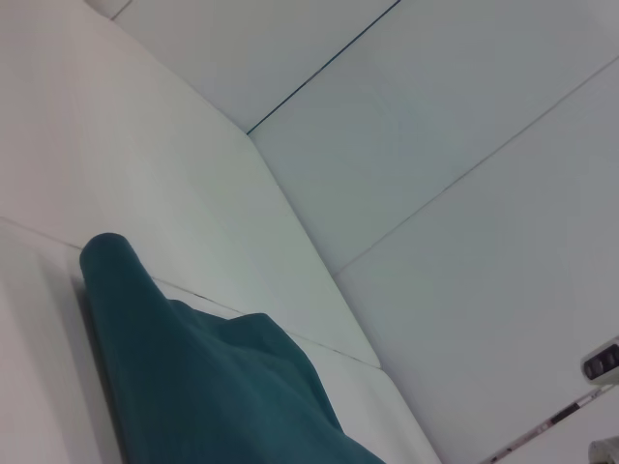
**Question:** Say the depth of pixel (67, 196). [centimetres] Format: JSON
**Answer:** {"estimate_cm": 47.6}

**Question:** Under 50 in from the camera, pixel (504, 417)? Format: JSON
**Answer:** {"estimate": true}

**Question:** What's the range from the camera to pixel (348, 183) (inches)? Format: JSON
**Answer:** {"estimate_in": 43.6}

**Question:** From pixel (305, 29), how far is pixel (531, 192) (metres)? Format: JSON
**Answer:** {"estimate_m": 0.517}

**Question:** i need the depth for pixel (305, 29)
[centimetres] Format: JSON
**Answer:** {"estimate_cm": 112.2}

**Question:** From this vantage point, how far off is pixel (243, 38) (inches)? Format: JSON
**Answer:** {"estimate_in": 42.3}

